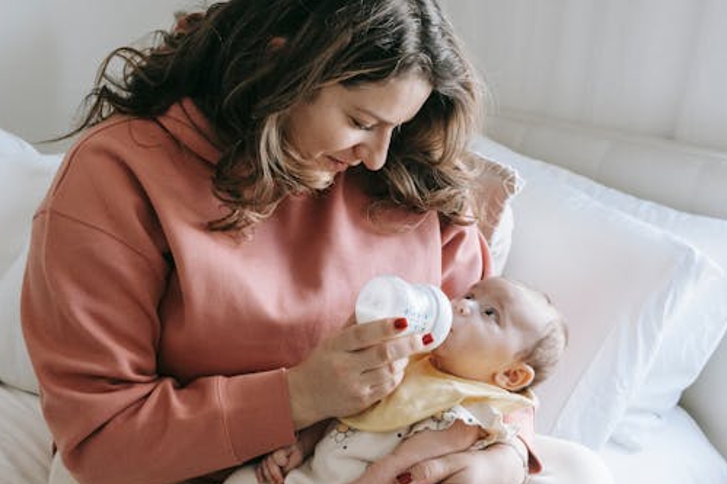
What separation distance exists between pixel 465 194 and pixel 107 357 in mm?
553

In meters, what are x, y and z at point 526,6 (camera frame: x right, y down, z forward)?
(0.38, -0.55, 2.17)

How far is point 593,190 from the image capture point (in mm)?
1748

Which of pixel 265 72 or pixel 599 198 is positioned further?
pixel 599 198

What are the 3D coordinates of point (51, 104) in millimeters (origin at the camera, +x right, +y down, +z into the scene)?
(-837, -369, 2556)

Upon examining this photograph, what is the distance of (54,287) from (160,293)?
125 millimetres

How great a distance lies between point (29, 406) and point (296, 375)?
0.70 metres

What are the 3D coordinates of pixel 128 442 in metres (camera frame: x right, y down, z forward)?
(-0.27, 0.23, 1.06)

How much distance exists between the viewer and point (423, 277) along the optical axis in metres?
1.32

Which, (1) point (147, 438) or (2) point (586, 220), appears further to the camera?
(2) point (586, 220)

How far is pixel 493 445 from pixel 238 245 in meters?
0.40

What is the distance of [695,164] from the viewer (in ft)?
5.57

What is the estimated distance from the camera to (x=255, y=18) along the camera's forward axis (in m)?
1.12

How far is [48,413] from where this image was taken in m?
1.09

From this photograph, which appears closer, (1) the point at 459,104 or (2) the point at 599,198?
(1) the point at 459,104

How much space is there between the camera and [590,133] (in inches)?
76.3

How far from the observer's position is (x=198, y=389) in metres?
1.10

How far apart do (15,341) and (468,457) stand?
92cm

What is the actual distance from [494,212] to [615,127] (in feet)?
2.07

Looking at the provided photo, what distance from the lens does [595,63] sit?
200 cm

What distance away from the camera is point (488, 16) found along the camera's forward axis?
230cm
